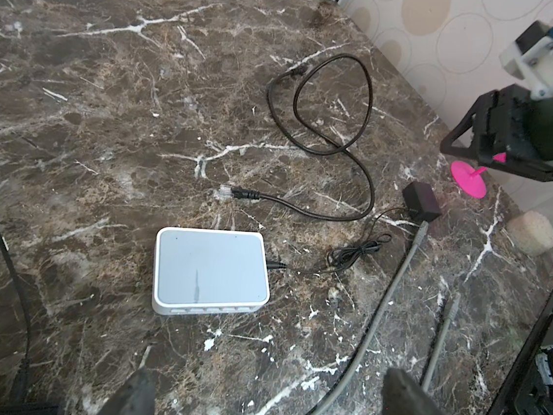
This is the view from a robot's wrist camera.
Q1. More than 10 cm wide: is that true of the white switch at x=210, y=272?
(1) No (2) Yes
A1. 1

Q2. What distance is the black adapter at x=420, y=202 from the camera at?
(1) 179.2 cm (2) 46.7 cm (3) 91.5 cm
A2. 2

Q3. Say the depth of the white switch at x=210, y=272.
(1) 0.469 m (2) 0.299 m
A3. 2

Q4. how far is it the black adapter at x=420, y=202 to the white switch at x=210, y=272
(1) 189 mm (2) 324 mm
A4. 2

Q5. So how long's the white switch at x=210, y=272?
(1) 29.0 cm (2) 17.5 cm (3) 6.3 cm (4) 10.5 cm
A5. 4

